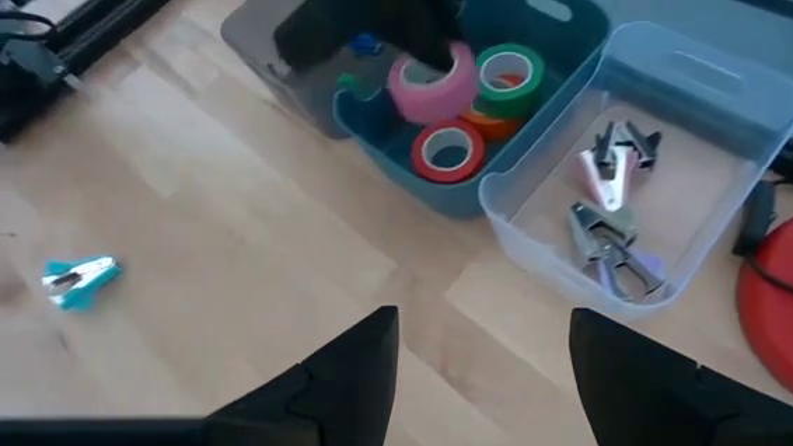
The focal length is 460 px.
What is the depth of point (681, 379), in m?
0.070
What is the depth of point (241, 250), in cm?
40.8
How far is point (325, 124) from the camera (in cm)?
42.1
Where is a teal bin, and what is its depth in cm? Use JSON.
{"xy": [558, 25], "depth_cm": 38.7}
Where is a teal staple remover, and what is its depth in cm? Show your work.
Location: (73, 279)
Endpoints: (80, 260), (85, 309)
Size in pixels = √((85 − 80)² + (309 − 260)²) = 49 px
Real size ≈ 4.5 cm
Depth = focal length × real size / size in pixels = 460 × 4.5 / 49 = 42.2 cm
